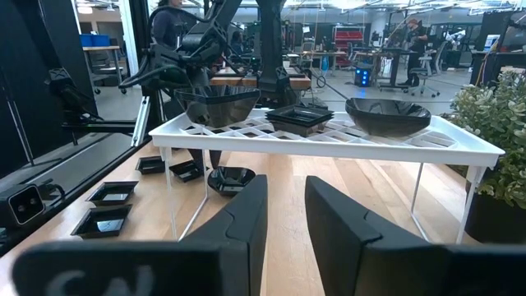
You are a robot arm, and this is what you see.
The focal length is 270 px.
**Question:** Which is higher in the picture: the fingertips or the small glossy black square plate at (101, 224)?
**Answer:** the fingertips

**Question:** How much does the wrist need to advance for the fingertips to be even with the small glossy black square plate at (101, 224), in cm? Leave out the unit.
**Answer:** 21.1

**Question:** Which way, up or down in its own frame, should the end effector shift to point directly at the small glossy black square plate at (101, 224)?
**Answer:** down

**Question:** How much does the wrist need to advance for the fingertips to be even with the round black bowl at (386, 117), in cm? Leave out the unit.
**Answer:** 18.3

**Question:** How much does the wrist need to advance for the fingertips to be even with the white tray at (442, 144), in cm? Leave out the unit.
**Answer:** 17.3

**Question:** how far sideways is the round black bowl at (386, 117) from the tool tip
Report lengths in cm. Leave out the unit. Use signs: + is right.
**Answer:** +12.1

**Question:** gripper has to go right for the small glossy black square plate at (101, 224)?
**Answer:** no

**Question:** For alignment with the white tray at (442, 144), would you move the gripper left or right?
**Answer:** right

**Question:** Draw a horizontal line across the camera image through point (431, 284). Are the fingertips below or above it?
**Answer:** above

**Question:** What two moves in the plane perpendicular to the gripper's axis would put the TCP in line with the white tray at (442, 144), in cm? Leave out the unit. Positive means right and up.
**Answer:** [+18.1, -3.9]

